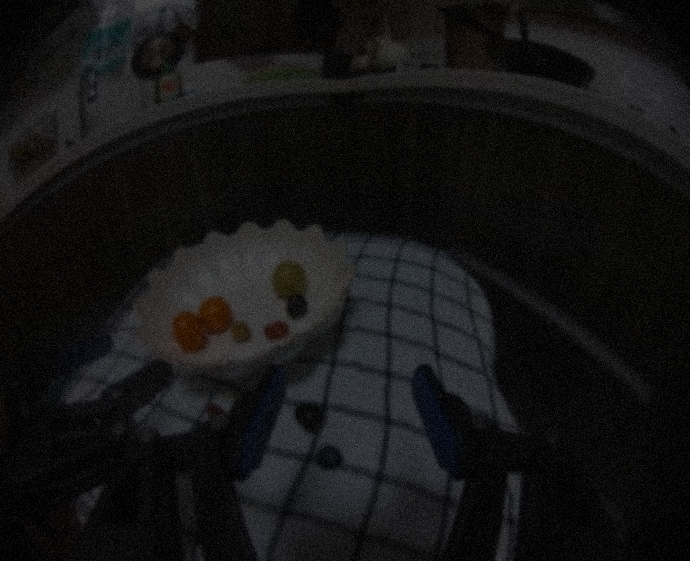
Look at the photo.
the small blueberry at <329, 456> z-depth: 7.2 inches
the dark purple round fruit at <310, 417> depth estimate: 8.0 inches
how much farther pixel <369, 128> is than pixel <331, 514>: 17.5 inches
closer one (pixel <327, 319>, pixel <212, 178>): Pixel <327, 319>
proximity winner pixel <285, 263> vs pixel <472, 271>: Pixel <285, 263>
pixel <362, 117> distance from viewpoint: 23.5 inches
